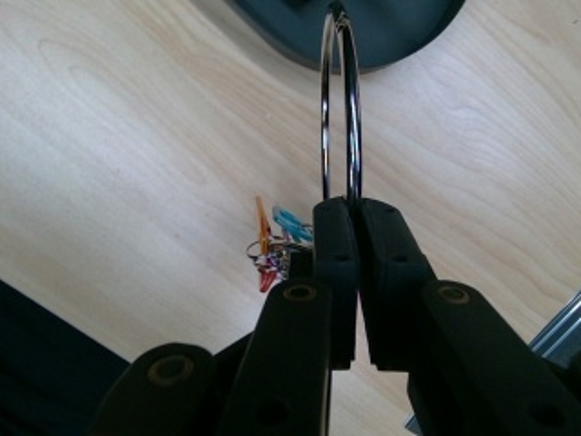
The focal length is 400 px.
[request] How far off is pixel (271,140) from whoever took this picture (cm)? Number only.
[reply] 26.4
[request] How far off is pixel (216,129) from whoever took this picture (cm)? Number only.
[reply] 26.1
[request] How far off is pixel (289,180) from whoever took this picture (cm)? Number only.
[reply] 27.1
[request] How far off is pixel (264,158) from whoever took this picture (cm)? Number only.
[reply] 26.7
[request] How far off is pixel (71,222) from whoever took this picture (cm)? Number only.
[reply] 26.9
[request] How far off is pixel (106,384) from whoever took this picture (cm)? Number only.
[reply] 29.4
